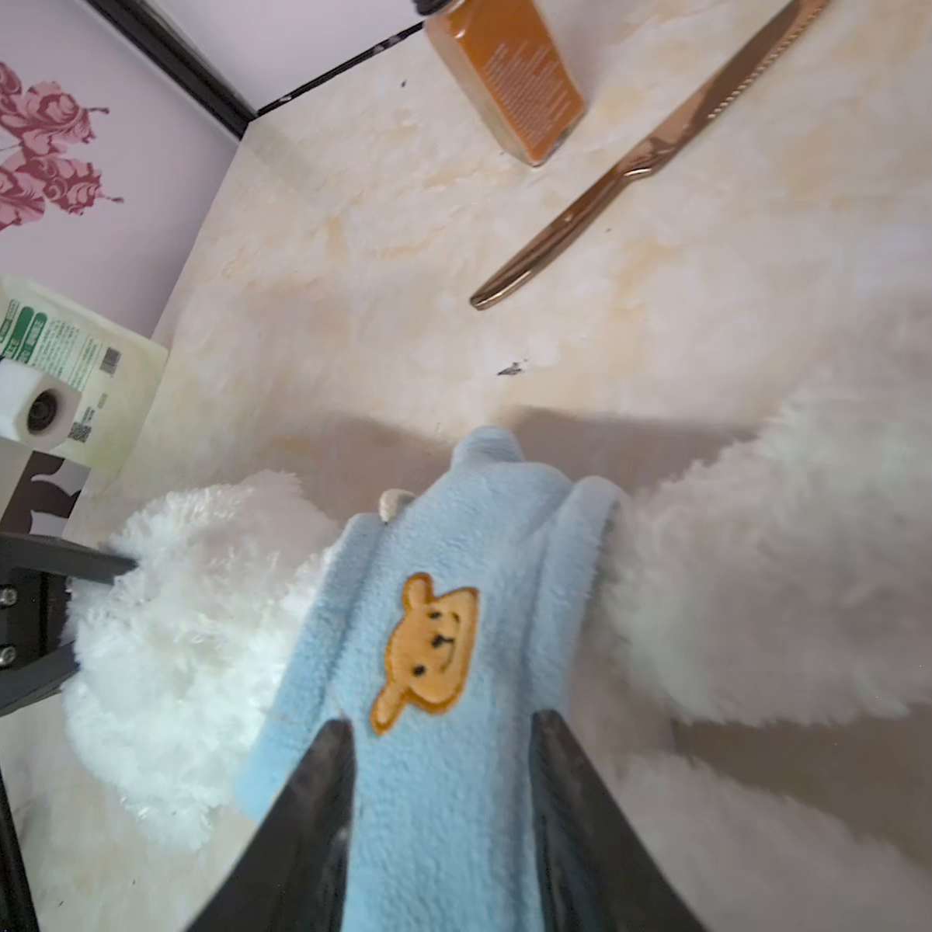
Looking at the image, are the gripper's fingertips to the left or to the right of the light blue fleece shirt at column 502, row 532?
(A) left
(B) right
(A) left
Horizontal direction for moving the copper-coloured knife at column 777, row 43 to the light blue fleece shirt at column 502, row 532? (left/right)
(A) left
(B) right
(A) left
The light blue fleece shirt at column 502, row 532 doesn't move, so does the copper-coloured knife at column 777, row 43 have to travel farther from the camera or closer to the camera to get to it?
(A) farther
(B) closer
(B) closer
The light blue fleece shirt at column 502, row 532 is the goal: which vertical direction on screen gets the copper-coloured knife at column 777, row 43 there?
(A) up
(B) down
(B) down
